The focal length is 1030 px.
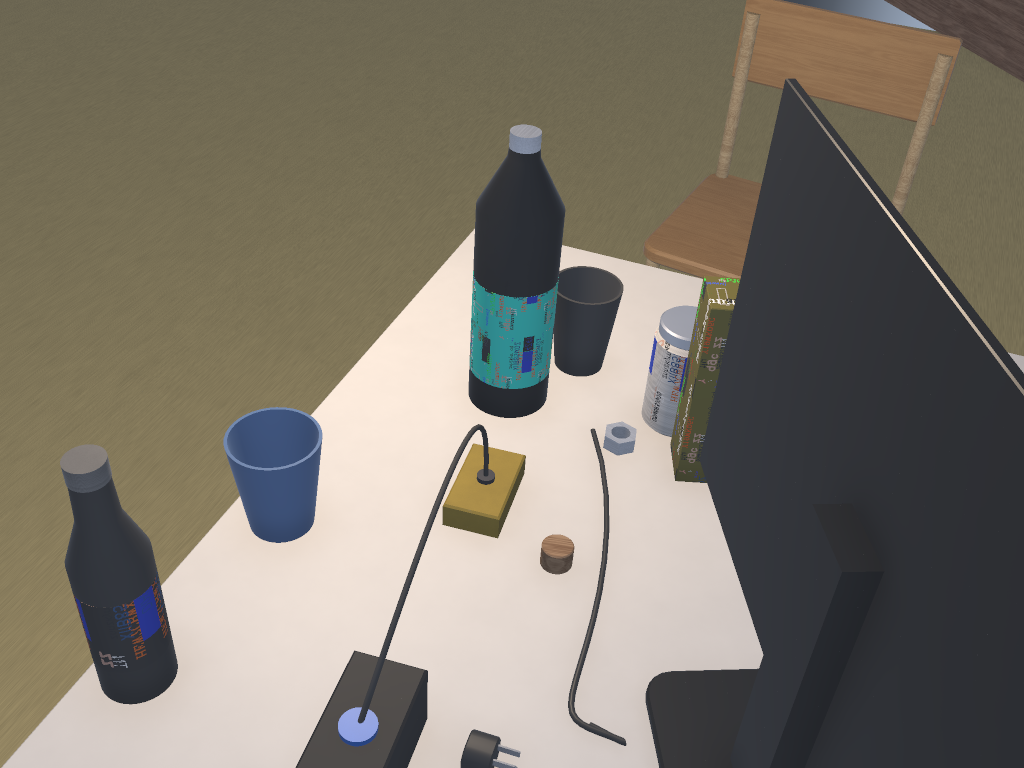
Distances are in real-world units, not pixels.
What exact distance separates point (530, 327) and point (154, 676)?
480 mm

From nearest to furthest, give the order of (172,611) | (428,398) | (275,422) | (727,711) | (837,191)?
(837,191), (727,711), (172,611), (275,422), (428,398)

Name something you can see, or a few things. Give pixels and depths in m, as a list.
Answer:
- bottle (515, 281): 1.014 m

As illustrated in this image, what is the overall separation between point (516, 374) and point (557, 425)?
7.7cm

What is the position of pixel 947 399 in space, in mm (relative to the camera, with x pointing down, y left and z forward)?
(8, -220, 522)

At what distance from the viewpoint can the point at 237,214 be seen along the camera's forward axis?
117.10 inches

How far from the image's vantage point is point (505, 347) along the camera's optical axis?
106.3 cm

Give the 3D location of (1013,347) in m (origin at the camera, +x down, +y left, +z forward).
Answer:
(-0.094, -1.290, 2.659)

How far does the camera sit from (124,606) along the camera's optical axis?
747mm

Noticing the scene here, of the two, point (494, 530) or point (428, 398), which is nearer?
point (494, 530)

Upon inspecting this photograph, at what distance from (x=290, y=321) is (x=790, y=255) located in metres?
1.974

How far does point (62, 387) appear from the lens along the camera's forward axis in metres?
2.308

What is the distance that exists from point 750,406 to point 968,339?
1.077 feet

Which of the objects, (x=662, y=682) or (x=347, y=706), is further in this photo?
(x=662, y=682)

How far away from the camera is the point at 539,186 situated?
3.204 ft

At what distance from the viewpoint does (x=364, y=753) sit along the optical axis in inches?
28.24

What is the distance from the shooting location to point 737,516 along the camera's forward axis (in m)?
0.860

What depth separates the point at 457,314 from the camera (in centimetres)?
127.3
